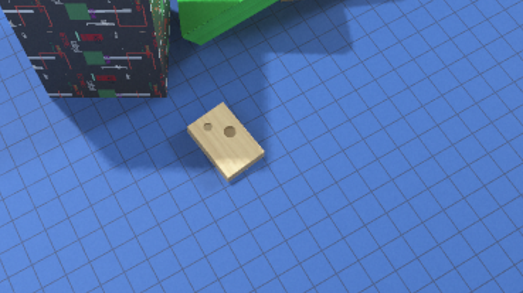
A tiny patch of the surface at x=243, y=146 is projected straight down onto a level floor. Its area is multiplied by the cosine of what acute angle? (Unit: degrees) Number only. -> 0
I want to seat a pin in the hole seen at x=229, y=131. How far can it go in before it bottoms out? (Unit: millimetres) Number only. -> 6
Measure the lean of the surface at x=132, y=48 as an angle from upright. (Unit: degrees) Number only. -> 0
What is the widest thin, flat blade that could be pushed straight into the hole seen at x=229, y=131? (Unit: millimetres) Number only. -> 12
